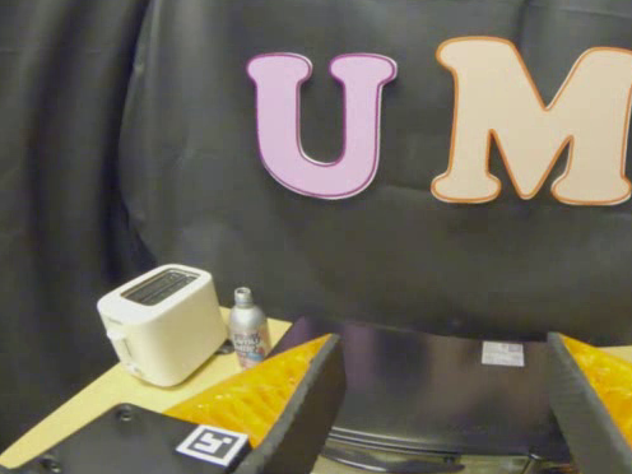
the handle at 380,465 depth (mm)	324
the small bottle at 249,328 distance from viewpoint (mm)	669
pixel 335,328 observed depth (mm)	553
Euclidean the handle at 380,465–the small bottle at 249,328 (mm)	383
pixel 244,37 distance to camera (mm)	750
